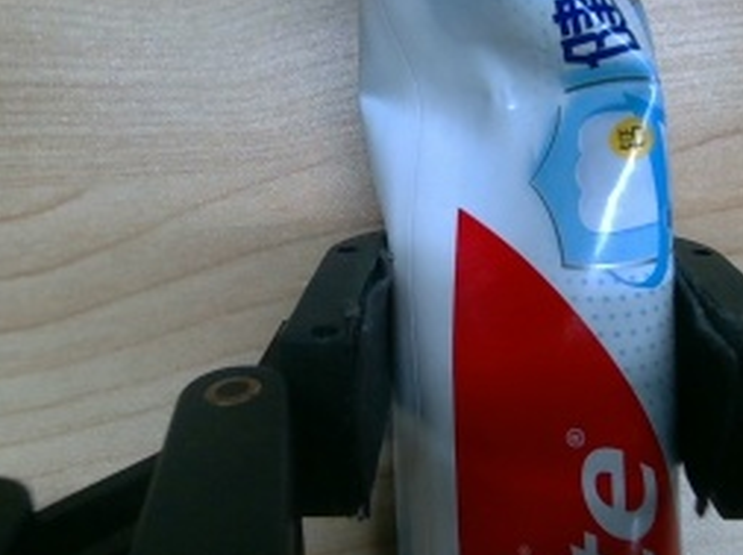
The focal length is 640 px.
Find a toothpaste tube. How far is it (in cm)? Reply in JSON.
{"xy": [512, 92], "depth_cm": 7.9}
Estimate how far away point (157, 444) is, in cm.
10.7
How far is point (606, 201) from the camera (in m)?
0.08
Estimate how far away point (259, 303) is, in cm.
11.0
